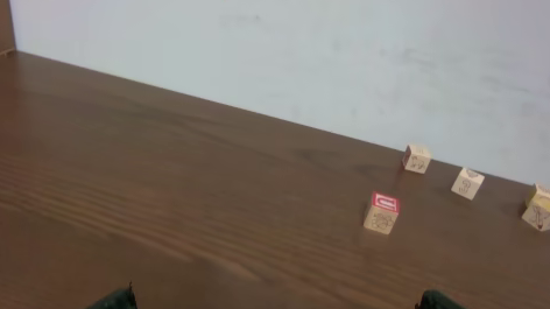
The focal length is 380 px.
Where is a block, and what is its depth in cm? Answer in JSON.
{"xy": [382, 213], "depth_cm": 40.5}
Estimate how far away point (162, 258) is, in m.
0.322
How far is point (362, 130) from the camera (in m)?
0.607
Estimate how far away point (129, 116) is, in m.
0.530
